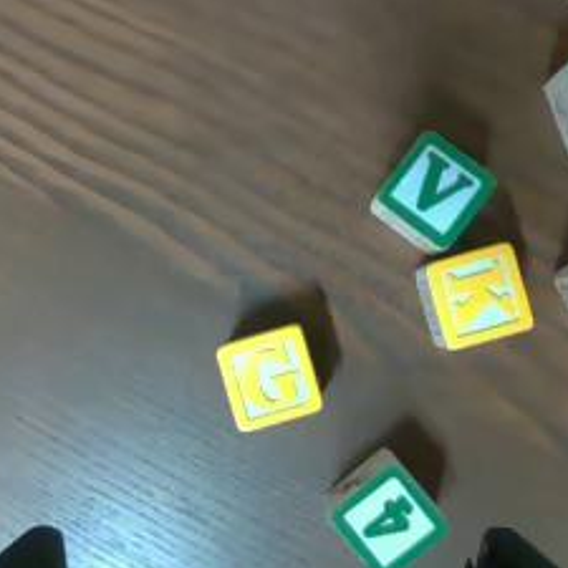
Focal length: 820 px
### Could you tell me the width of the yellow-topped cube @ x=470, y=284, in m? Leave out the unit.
0.034

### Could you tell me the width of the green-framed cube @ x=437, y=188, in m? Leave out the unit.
0.030

